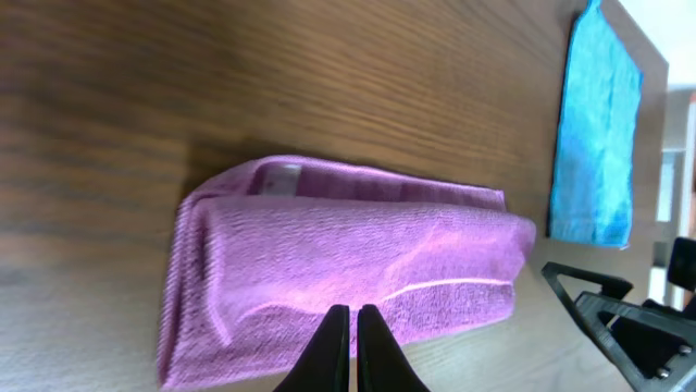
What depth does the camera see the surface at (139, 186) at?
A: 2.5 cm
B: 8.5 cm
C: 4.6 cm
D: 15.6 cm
D: 15.6 cm
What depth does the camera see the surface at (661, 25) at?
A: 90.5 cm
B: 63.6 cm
B: 63.6 cm
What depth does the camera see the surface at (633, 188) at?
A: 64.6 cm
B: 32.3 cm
A: 64.6 cm
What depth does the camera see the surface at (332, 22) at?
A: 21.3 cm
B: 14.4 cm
A: 21.3 cm
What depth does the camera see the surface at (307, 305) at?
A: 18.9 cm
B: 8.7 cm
A: 18.9 cm
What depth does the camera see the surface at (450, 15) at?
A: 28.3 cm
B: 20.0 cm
A: 28.3 cm
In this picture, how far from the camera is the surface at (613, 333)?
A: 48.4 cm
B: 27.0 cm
B: 27.0 cm
